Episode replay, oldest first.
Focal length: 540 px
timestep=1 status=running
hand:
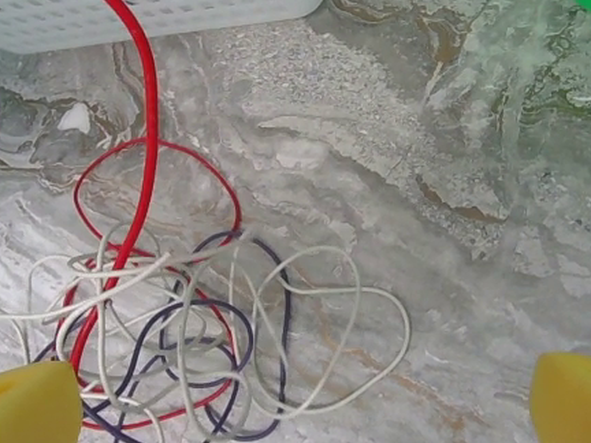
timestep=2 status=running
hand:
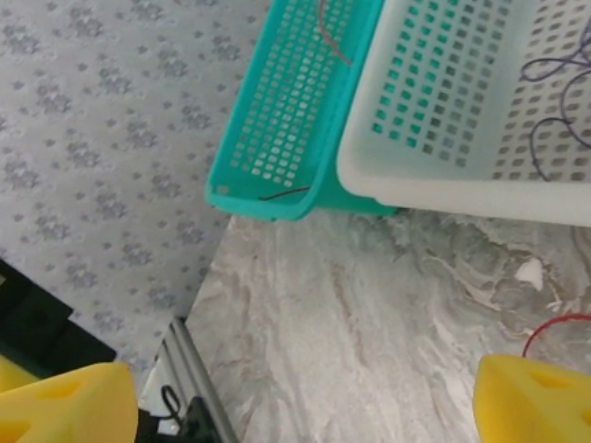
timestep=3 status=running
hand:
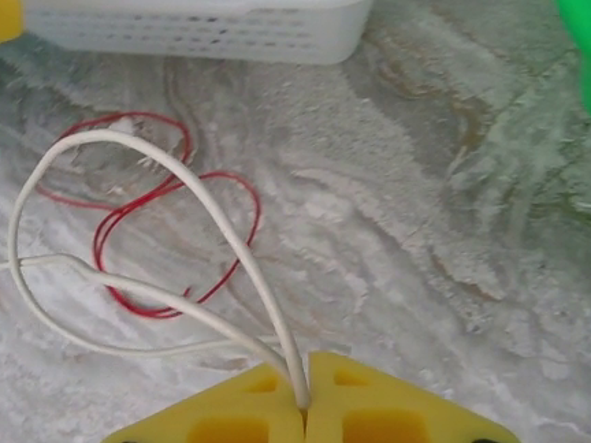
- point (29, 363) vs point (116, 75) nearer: Point (29, 363)
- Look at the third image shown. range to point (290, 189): 28.2 cm
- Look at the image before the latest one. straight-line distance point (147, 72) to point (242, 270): 32.4 cm
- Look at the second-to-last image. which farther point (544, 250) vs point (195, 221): Point (195, 221)
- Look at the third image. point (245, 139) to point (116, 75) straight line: 9.9 cm
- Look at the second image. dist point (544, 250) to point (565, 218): 13.4 cm
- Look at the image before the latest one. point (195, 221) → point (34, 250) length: 23.7 cm
